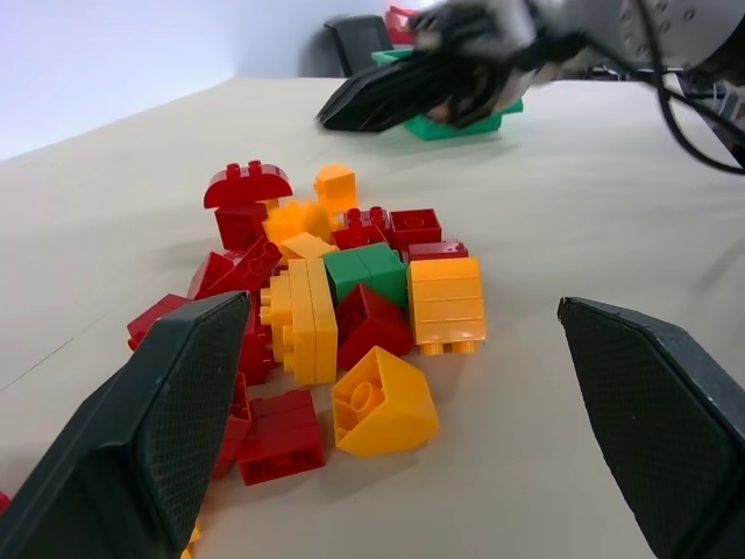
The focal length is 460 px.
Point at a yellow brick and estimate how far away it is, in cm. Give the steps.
Location: (444, 305)
Edge pixels: (410, 308), (483, 303)
Size in the image = √((483 − 410)² + (308 − 303)²) = 73 px
True size ≈ 3.3 cm
Distance = focal length × true size / size in the image = 460 × 3.3 / 73 = 20.8 cm
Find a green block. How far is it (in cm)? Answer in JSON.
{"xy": [369, 269], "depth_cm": 22.3}
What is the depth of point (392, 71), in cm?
23.2
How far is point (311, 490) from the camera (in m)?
0.164
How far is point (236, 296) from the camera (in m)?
0.096
